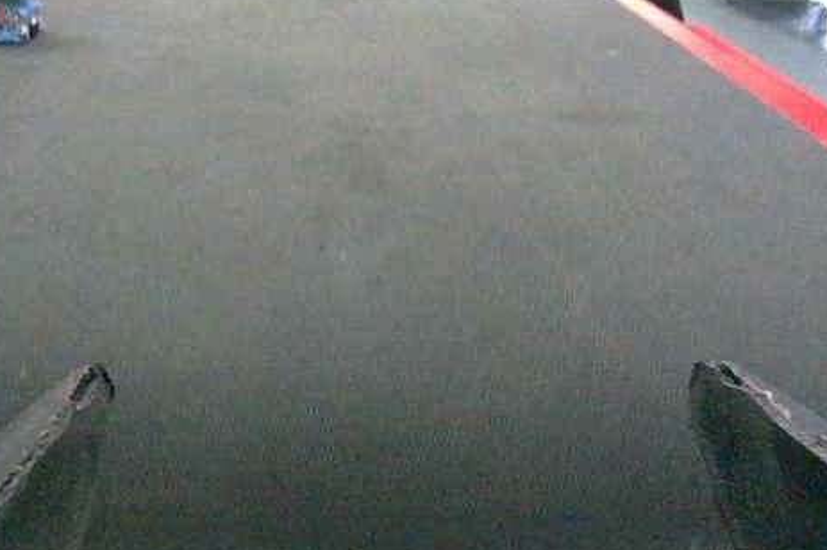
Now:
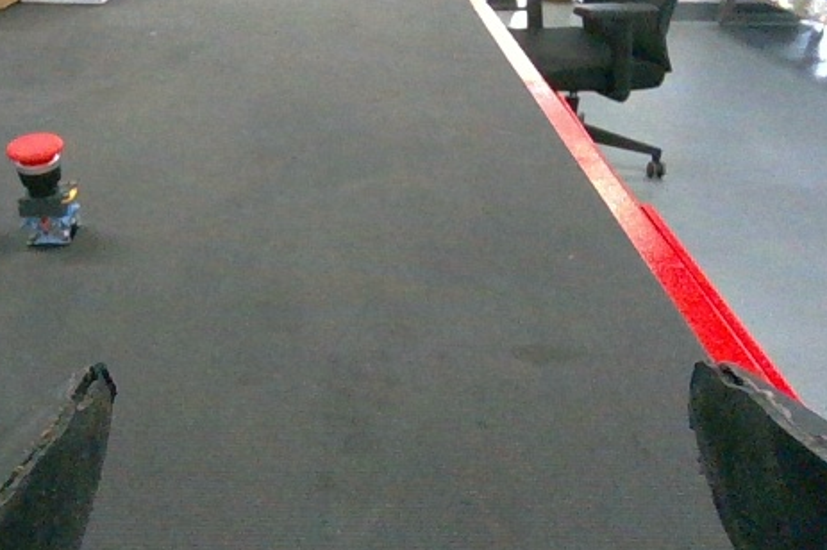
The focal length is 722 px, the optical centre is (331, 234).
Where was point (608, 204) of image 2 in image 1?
[649, 22]
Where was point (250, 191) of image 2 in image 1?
[241, 14]
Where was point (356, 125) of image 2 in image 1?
out of view
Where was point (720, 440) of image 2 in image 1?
on the gripper
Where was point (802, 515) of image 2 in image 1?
on the gripper
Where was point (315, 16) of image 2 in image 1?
out of view
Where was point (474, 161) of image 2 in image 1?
out of view
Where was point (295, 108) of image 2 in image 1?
out of view
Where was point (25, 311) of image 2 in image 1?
out of view
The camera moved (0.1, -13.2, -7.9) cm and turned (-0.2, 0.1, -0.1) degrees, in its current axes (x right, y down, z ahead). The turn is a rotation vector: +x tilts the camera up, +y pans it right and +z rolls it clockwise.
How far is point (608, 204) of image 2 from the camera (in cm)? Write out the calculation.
Match in image 1: (649, 22)
Lens distortion: small
Without the rotation = (649, 22) rotated by (0.2, -0.1, 0.1) degrees = (648, 20)
Shift in y = 20 - 204 = -184 px
Pixels from centre = 20 - 234 = -214 px
Depth = (focal length * move down - pixels from centre * move ahead) / shift = (722 * (-13.2) - (-214) * (-7.9)) / (-184) = (-9530.4 - 1690.6) / (-184) = -11221 / (-184) = 61.0 cm
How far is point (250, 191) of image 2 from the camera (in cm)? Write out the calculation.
Match in image 1: (241, 14)
Lens distortion: small
Without the rotation = (241, 14) rotated by (0.2, -0.1, 0.1) degrees = (240, 11)
Shift in y = 11 - 191 = -180 px
Pixels from centre = 11 - 234 = -223 px
Depth = (focal length * move down - pixels from centre * move ahead) / shift = (722 * (-13.2) - (-223) * (-7.9)) / (-180) = (-9530.4 - 1761.7) / (-180) = -11292.1 / (-180) = 62.7 cm
